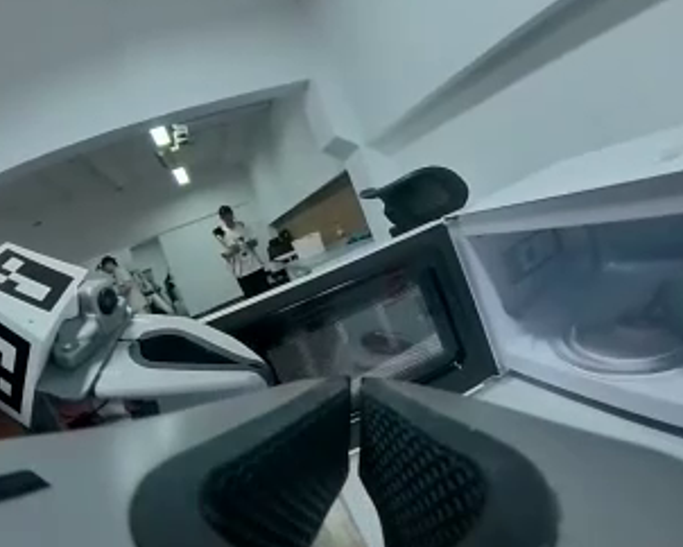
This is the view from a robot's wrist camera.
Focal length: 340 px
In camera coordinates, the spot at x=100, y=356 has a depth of 0.2 m.
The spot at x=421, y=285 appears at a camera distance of 0.4 m.
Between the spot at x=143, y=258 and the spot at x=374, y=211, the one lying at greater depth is the spot at x=143, y=258.
